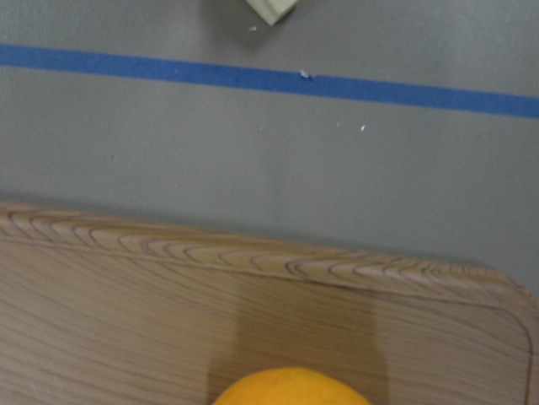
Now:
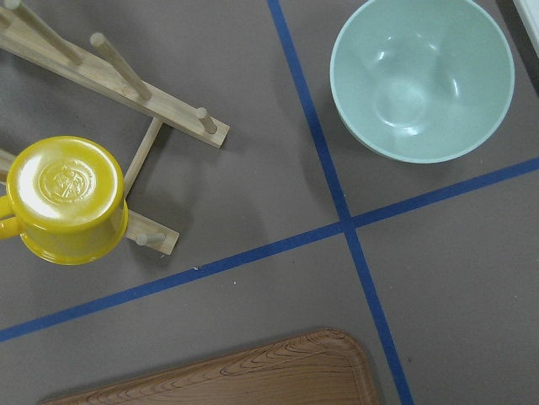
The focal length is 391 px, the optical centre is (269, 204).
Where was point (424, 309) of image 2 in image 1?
out of view
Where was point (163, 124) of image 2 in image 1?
out of view
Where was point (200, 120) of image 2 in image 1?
out of view
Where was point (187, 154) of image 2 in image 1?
out of view
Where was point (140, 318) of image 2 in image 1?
[169, 118]
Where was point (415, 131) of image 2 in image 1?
out of view
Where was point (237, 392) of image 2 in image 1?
[302, 316]
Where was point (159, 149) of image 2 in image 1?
out of view
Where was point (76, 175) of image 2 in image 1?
out of view
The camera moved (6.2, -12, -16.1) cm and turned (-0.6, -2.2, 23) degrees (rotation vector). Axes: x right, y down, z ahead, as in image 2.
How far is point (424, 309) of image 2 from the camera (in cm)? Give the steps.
Same point in image 1: out of view, so can't triangulate
Depth by eye ≈ 33.0 cm
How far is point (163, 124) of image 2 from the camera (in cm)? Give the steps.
Same point in image 1: out of view, so can't triangulate
Depth by eye ≈ 34.8 cm
